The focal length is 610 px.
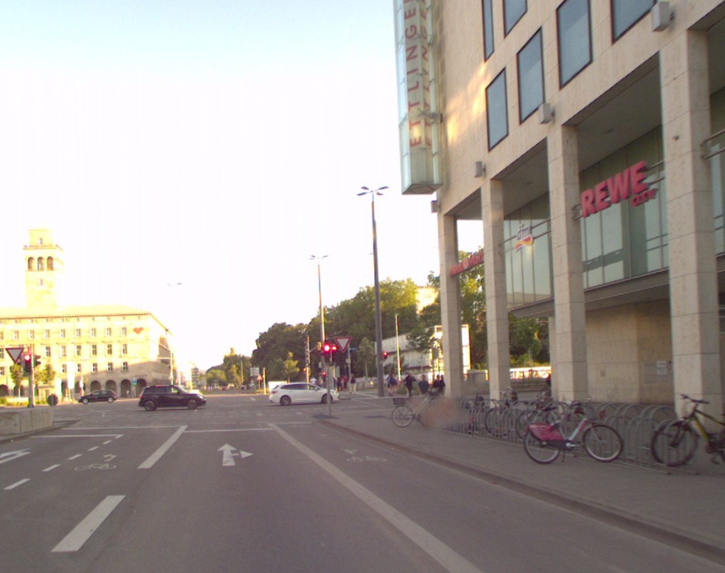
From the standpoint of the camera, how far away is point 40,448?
1507 cm

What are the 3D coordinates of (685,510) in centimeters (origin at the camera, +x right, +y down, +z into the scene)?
(333, 234, 655)

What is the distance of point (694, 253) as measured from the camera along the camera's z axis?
15.1m

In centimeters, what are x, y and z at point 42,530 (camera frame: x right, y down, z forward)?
(-349, 259, 593)

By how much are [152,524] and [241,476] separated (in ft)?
11.5

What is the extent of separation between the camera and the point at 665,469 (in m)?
9.52

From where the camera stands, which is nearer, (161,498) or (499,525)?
(499,525)

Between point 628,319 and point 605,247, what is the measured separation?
476cm

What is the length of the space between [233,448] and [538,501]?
8853 mm

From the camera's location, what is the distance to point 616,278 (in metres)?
23.2

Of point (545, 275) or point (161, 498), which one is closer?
point (161, 498)

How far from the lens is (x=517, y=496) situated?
7.94 meters

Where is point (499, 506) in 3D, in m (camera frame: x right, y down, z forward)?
(1.61, 2.64, 7.29)

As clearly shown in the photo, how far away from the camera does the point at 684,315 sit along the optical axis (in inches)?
601

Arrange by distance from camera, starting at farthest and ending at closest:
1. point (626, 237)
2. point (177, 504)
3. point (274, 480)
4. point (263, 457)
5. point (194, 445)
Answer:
point (626, 237) → point (194, 445) → point (263, 457) → point (274, 480) → point (177, 504)

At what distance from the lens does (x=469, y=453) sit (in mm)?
11974

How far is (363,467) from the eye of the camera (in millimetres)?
10806

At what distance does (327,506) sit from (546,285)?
876 inches

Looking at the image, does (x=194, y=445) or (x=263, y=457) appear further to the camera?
(x=194, y=445)

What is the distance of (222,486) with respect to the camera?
8747 mm

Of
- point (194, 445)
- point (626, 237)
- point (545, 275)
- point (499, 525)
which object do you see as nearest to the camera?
point (499, 525)

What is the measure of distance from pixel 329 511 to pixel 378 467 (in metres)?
3.89

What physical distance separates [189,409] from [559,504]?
32613 millimetres
